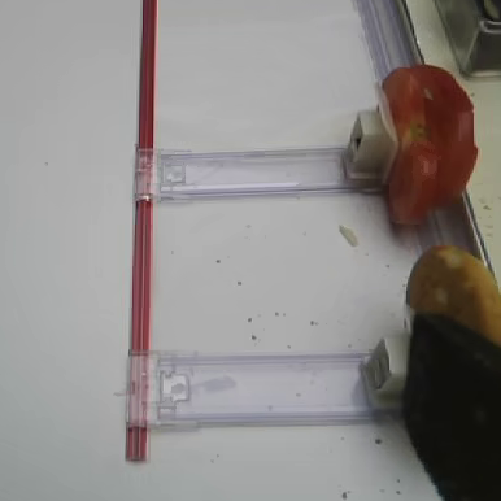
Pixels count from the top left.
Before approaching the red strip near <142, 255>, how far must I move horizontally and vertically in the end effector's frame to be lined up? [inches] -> The gripper should go 0.4 in to the left and 3.5 in down.
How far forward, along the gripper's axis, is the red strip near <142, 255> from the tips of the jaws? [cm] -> 24.0 cm more.
